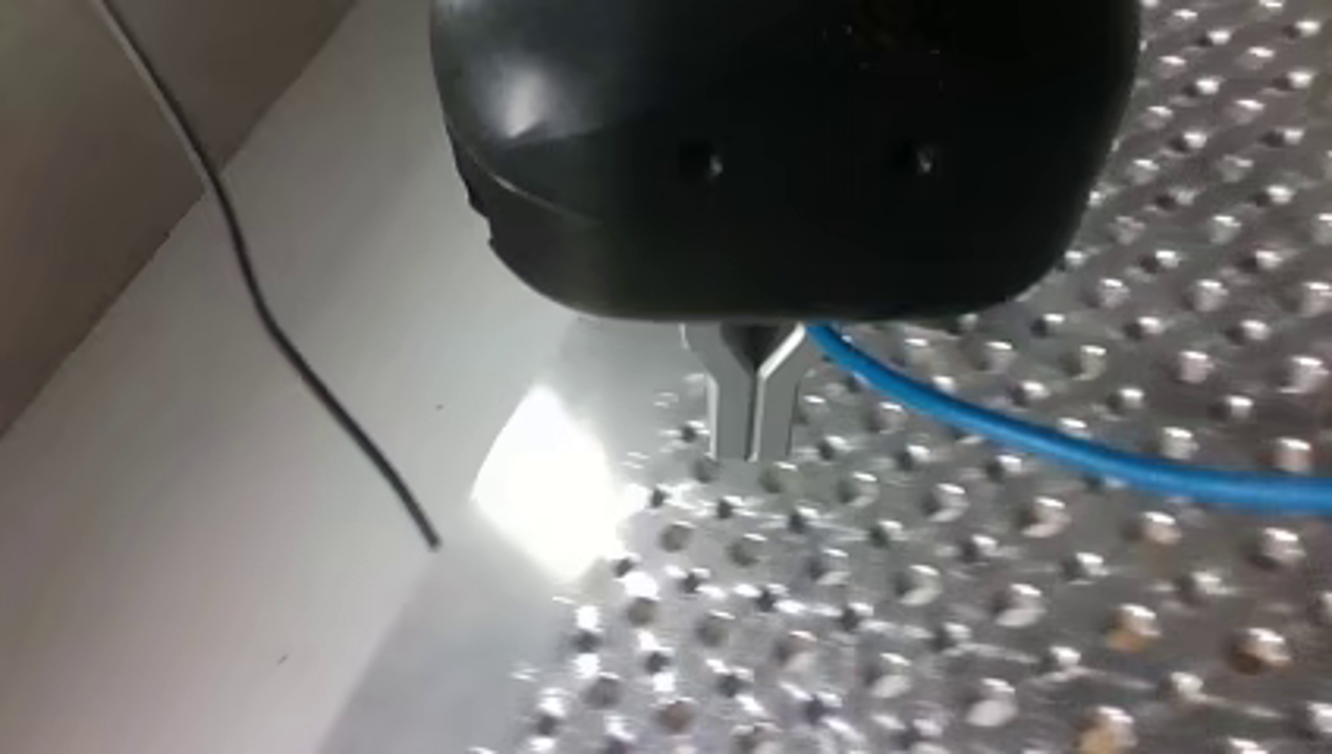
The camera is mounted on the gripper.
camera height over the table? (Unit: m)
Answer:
0.180
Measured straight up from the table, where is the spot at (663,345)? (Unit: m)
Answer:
0.000
